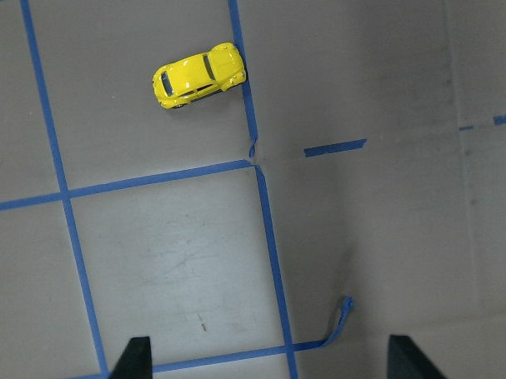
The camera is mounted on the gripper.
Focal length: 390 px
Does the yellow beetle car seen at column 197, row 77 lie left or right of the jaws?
left
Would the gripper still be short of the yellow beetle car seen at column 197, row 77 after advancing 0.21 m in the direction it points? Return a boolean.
true
